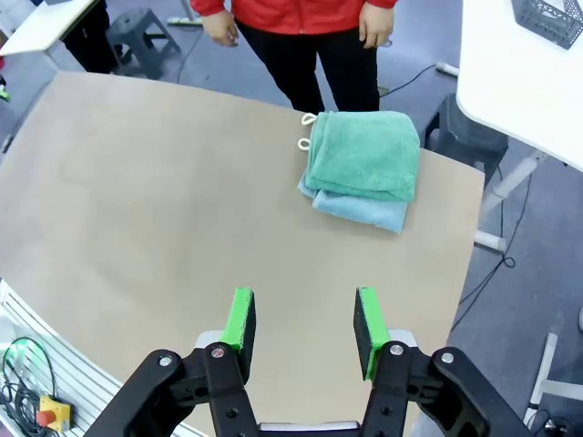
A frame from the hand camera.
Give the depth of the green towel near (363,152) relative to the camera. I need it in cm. That's 52.3 cm.
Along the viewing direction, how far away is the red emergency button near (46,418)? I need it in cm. It's 50.4 cm away.
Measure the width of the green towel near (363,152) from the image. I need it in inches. Probably around 7.2 in.
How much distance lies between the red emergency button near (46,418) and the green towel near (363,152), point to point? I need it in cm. Roughly 88.7 cm in a straight line.
